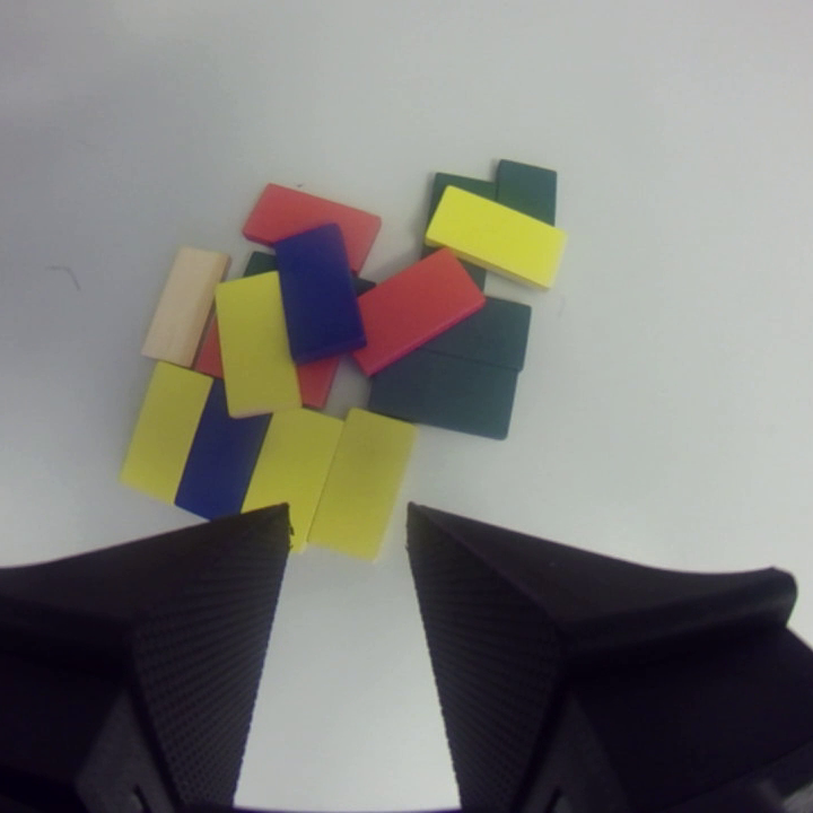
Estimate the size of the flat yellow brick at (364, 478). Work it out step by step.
True size ≈ 4.1 cm
Endpoints: (340, 552), (384, 417)
Size in the image = √((384 − 340)² + (552 − 417)²) = 142 px
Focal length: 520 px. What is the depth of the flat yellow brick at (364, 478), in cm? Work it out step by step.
Depth = focal length × true size ÷ size in the image = 520 × 4.1 ÷ 142 = 15.0 cm
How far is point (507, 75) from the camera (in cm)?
17.7
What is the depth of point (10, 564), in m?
0.154
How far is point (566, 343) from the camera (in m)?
0.155
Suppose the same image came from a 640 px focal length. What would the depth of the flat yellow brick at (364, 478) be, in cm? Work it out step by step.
Depth = focal length × true size ÷ size in the image = 640 × 4.1 ÷ 142 = 18.5 cm
